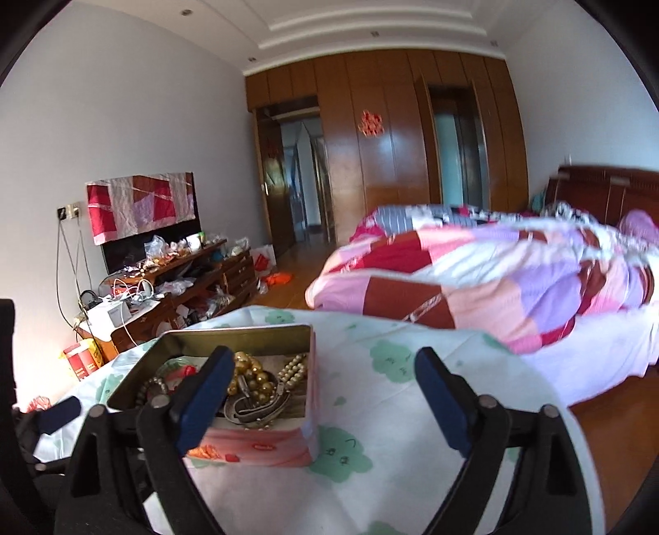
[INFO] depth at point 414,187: 9 feet.
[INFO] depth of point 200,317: 5 feet.
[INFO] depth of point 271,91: 9 feet.
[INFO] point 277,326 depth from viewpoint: 1 foot.
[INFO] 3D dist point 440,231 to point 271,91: 10 feet.
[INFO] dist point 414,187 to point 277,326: 10 feet.
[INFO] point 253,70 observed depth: 8 feet.
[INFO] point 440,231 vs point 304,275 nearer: Point 440,231.
